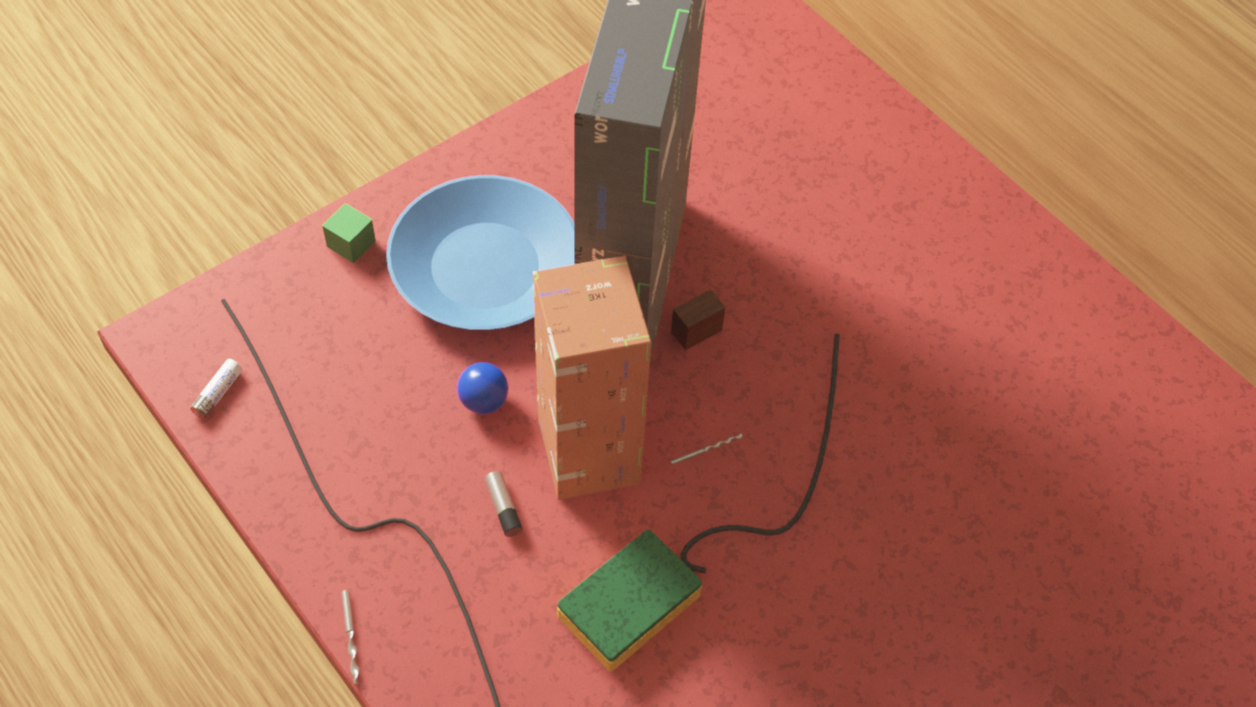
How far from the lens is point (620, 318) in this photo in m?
1.014

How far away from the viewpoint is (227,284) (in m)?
1.258

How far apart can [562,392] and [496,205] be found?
0.315 meters

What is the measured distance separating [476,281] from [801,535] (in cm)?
34.1

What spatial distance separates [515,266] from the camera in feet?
4.175

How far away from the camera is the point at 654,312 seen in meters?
1.181

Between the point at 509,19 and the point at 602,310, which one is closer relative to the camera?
the point at 602,310

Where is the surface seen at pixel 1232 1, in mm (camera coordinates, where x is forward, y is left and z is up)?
(2461, -972, 566)

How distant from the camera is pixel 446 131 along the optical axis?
2259mm

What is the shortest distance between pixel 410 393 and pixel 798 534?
0.322 meters

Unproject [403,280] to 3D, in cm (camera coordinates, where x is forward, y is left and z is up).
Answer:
(124.1, 18.2, 5.9)

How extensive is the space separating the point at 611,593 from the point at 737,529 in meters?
0.115

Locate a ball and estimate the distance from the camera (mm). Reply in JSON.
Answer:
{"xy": [483, 388], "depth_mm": 1167}

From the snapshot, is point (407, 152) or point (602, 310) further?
point (407, 152)

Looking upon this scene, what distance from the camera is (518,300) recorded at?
1252mm

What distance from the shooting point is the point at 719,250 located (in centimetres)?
129.3

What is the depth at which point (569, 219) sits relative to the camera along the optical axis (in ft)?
4.183

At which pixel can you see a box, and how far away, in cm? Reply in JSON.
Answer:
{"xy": [591, 375], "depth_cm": 102.1}

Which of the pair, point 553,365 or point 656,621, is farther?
point 656,621
